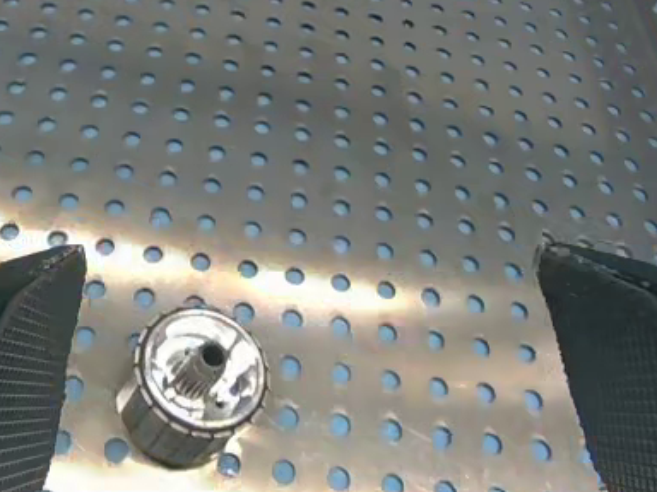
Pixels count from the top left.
What's the distance to the spot at (103, 398) from the camera position?
(a) 20.0 centimetres
(b) 33.3 centimetres
-> (a)
I want to know how far the spot at (594, 455) is from the camera.
(a) 6.3 centimetres
(b) 9.6 centimetres
-> (b)
Give an estimate of the distance between the spot at (522, 105) and the spot at (594, 455).
(a) 38.2 centimetres
(b) 56.6 centimetres
(c) 17.4 centimetres
(d) 25.8 centimetres
-> (d)
Where along the depth axis is the spot at (349, 127), counting from the camera?
(a) 42.2 centimetres
(b) 29.1 centimetres
-> (b)
If you measured straight from the spot at (103, 398) to the spot at (243, 173) with a ruler, what would you get?
(a) 5.6 centimetres
(b) 18.6 centimetres
(c) 3.1 centimetres
(d) 10.2 centimetres
-> (d)
Where along the depth axis is the spot at (329, 255), counting from the camera?
(a) 25.4 centimetres
(b) 50.6 centimetres
-> (a)
